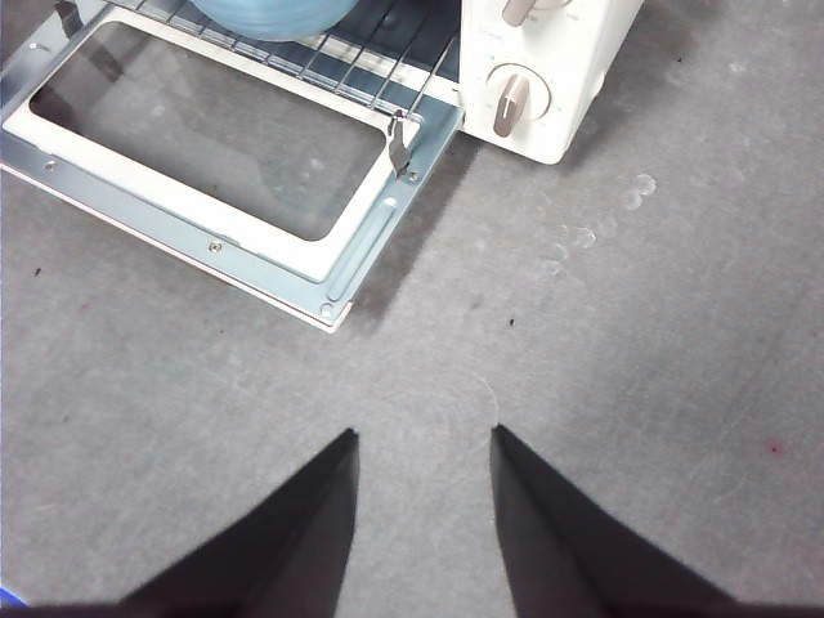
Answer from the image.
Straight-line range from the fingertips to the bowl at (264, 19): 261mm.
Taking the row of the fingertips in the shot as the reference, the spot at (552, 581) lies below it.
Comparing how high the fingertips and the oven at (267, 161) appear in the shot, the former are lower.
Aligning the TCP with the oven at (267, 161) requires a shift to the left.
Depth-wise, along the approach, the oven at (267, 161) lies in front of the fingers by 305mm.
